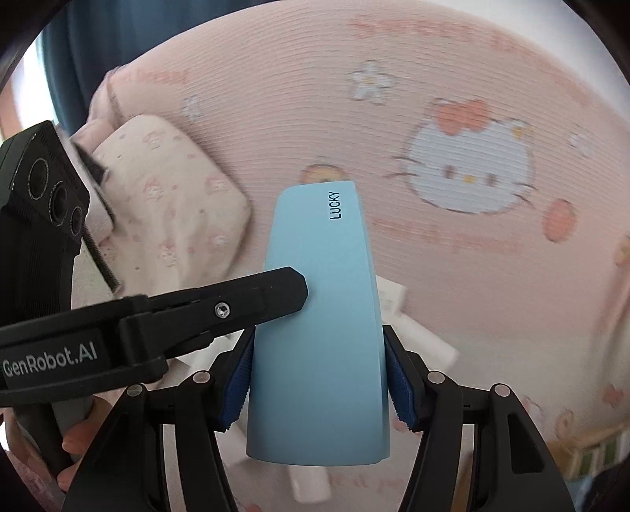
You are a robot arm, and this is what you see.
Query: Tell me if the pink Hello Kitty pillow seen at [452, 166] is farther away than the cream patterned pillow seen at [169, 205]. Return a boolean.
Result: false
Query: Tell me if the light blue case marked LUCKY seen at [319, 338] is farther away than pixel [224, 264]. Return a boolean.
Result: false
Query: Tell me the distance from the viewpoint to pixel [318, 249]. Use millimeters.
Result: 134
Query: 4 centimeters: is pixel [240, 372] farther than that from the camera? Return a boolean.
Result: true
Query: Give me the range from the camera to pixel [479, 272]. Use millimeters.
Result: 266
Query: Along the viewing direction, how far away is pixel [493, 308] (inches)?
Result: 11
